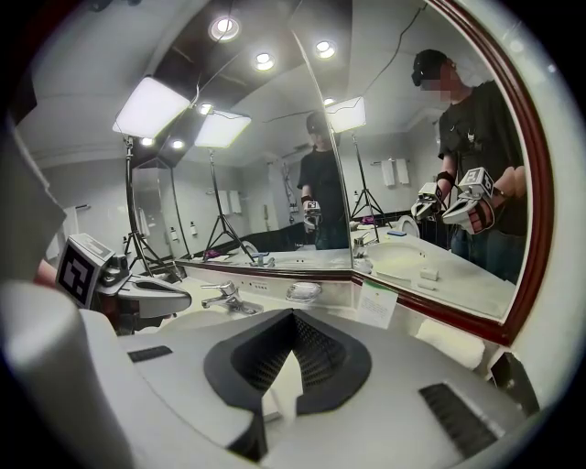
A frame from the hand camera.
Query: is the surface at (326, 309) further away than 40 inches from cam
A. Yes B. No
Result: B.
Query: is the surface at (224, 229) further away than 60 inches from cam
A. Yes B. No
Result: B.
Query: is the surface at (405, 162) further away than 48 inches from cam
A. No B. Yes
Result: B.
